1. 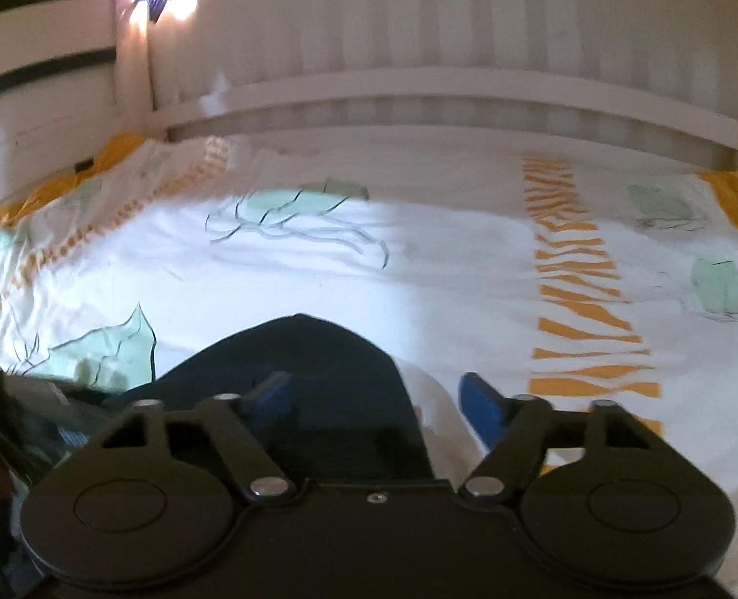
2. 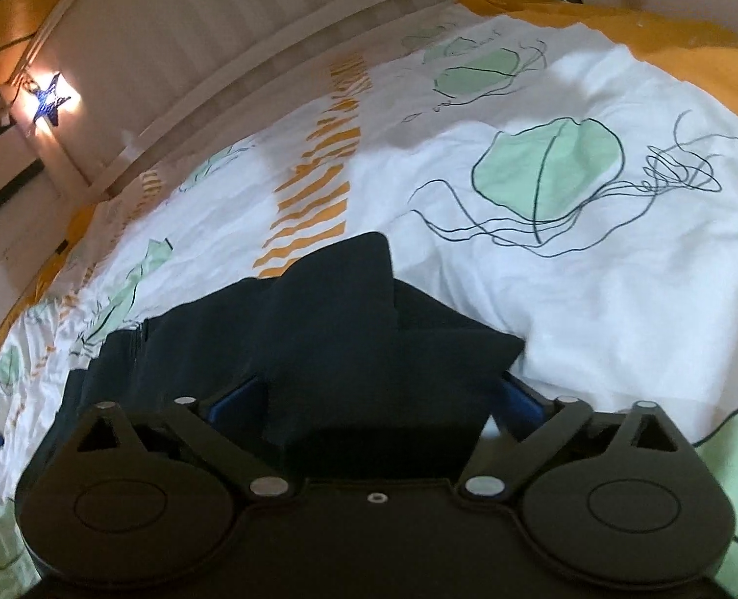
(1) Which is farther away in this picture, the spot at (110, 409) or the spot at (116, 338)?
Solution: the spot at (116, 338)
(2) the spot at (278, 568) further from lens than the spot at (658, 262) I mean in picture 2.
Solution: no
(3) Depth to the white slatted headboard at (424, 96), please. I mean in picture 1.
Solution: 73.5 centimeters
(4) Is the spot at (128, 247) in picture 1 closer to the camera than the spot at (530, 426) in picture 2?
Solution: no
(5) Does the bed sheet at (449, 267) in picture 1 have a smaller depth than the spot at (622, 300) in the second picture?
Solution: no
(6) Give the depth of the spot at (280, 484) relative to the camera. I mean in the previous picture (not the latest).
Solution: 5.6 centimeters
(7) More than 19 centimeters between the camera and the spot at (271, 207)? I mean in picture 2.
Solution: yes
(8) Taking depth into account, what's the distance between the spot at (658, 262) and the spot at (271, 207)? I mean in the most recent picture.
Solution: 37.3 centimeters
